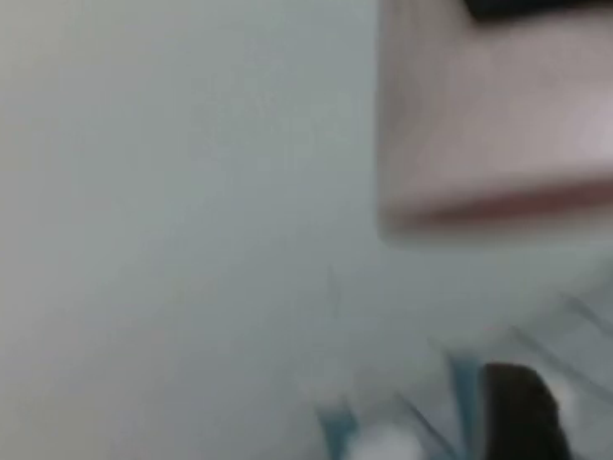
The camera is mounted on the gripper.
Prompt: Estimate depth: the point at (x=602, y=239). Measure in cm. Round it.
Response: 74 cm

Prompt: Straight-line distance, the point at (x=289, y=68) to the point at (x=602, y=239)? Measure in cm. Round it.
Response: 31 cm

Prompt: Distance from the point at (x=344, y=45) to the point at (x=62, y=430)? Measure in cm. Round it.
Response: 26 cm

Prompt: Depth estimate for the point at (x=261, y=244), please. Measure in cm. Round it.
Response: 58 cm

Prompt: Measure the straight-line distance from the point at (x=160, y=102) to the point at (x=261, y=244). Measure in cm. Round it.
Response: 11 cm

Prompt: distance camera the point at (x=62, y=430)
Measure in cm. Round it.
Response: 55 cm

